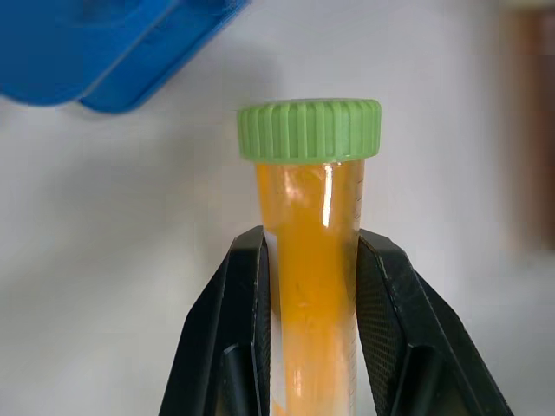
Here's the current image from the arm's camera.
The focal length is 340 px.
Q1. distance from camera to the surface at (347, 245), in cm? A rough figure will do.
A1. The surface at (347, 245) lies at roughly 8 centimetres from the camera.

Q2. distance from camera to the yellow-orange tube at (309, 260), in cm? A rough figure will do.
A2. The yellow-orange tube at (309, 260) lies at roughly 8 centimetres from the camera.

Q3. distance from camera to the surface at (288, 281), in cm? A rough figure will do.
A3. The surface at (288, 281) lies at roughly 8 centimetres from the camera.

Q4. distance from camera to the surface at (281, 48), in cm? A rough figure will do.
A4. The surface at (281, 48) lies at roughly 11 centimetres from the camera.

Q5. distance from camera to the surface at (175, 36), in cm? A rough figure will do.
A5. The surface at (175, 36) lies at roughly 11 centimetres from the camera.

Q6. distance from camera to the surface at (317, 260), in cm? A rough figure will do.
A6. The surface at (317, 260) lies at roughly 8 centimetres from the camera.

